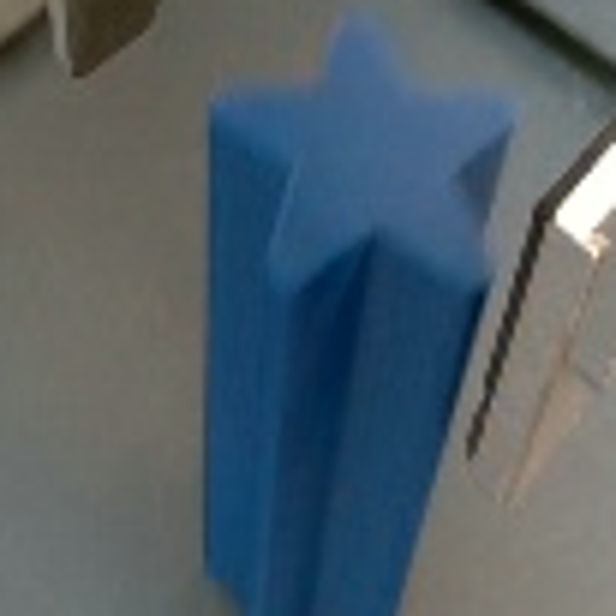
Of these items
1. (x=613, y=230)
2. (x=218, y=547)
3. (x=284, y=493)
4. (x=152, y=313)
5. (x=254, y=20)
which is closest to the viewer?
(x=613, y=230)

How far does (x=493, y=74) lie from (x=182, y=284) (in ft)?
0.384

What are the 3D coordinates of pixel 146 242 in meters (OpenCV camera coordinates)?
(-0.044, -0.013, 0.254)

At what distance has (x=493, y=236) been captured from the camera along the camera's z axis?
268mm

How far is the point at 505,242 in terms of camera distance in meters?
0.267

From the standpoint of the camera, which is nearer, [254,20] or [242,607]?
[242,607]

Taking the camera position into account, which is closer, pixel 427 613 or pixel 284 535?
pixel 284 535

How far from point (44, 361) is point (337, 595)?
9.5cm

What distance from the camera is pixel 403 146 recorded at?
131mm

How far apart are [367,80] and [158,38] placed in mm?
174

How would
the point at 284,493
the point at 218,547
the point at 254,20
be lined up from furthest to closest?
the point at 254,20
the point at 218,547
the point at 284,493

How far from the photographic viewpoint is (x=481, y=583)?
0.213 meters

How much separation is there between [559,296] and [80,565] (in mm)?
129

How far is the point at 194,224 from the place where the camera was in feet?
0.850

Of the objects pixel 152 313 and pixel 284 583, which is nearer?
pixel 284 583

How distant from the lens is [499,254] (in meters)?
0.265

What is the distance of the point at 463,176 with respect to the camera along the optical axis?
0.131 metres

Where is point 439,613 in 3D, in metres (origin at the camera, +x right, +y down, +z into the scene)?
(0.029, 0.051, 0.208)

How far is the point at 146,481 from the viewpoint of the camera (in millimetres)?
217

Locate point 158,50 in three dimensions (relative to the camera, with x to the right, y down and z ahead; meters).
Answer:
(-0.047, -0.060, 0.294)

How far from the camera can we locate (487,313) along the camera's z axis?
0.829 feet

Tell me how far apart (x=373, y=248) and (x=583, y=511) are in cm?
12.3
